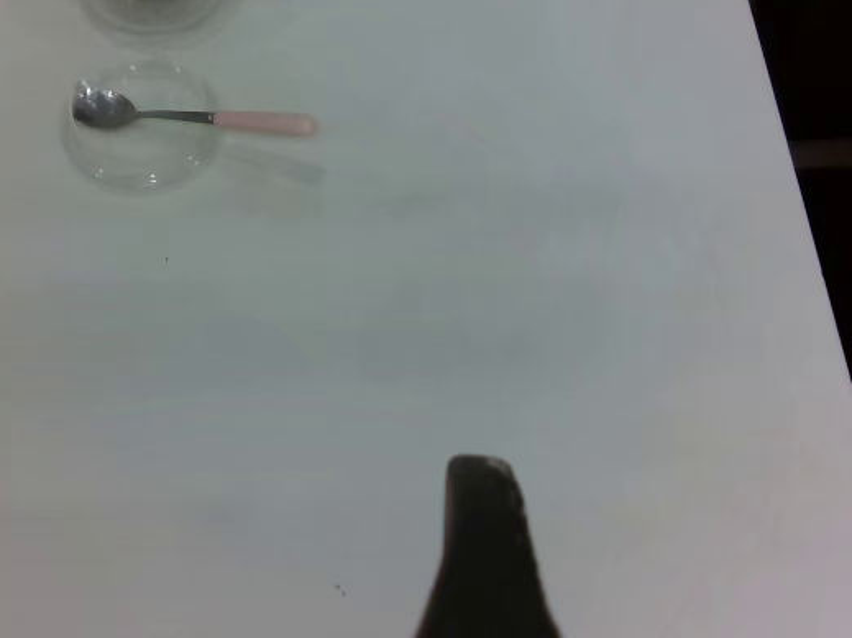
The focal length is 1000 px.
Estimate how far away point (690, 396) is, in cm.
48.1
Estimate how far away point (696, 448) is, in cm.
46.8
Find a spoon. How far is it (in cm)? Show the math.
Location: (102, 109)
Edges: (72, 104), (307, 135)
Apparent size = √((307 − 72)² + (135 − 104)²) = 237 px
Physical size ≈ 13.3 cm
Depth = focal length × physical size / apparent size = 1000 × 13.3 / 237 = 56.1 cm
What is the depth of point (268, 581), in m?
0.441
